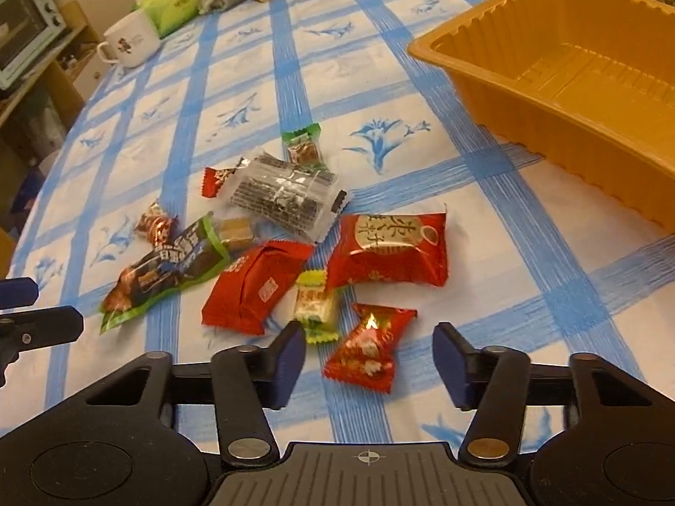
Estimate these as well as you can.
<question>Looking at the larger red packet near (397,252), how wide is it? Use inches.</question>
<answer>The larger red packet near (397,252): about 1.4 inches.</answer>
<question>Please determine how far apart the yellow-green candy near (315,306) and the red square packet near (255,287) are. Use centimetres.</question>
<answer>Best guess: 3.5 centimetres.</answer>
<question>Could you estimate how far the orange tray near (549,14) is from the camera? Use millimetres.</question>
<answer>Its depth is about 305 millimetres.</answer>
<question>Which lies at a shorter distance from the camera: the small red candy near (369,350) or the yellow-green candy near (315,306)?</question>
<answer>The small red candy is nearer the lens.</answer>
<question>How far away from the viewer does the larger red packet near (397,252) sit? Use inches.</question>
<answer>Its depth is about 8.0 inches.</answer>
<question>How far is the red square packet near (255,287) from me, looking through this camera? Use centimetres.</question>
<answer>Estimated at 21.6 centimetres.</answer>
